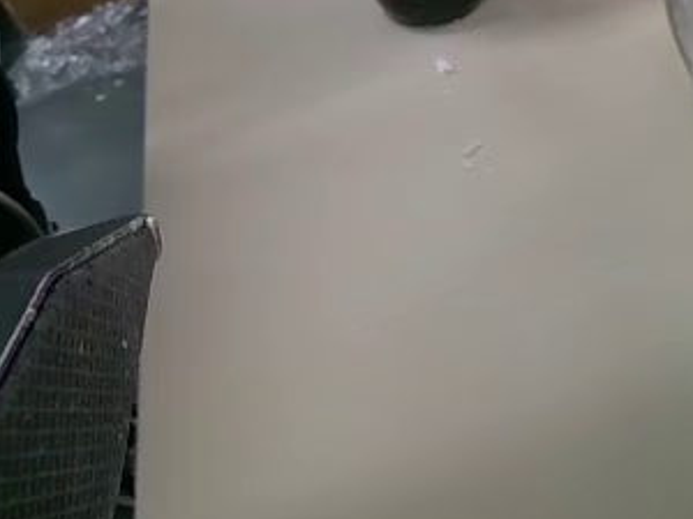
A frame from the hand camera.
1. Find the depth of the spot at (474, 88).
approximately 37.2 cm
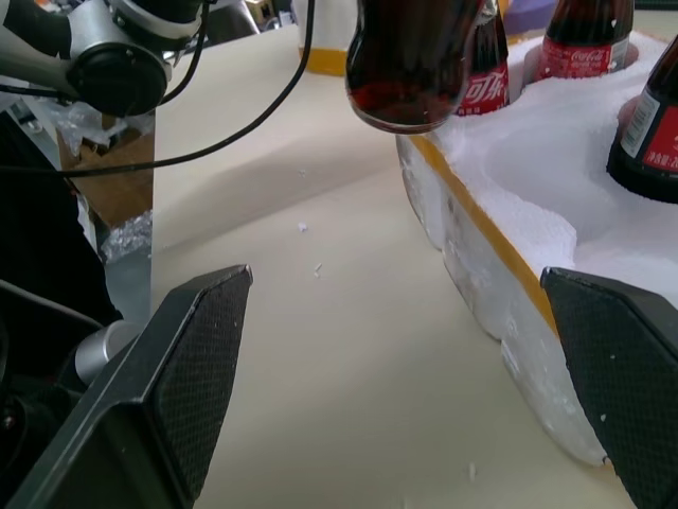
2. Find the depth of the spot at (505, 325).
approximately 21.2 cm
